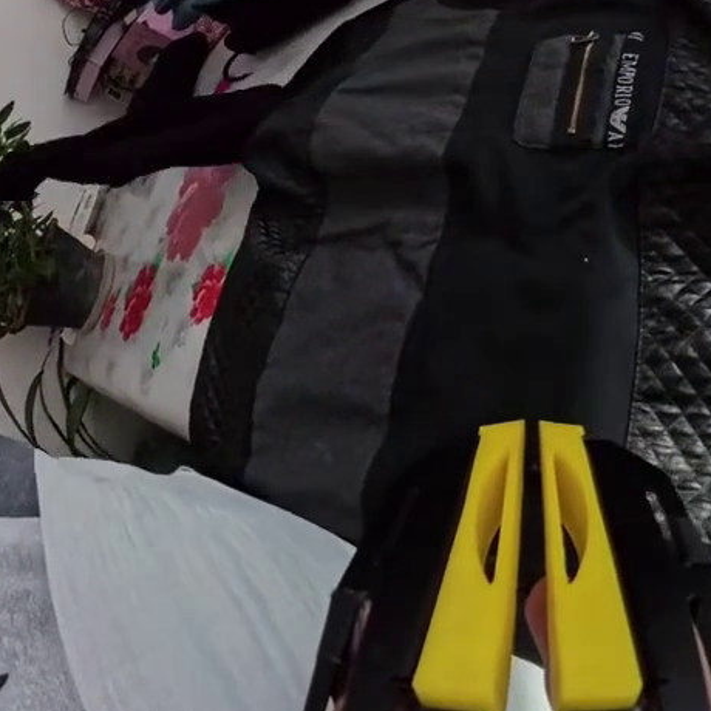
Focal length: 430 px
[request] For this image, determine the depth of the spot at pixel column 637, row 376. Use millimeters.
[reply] 227 mm.
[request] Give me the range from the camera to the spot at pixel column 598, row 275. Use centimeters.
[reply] 25.7 cm.
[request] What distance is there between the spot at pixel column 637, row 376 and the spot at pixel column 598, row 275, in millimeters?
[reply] 74 mm.
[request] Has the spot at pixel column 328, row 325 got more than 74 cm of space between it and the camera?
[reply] No.
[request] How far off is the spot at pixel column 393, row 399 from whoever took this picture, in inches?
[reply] 13.1 in.
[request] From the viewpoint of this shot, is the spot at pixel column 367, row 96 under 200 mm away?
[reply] No.
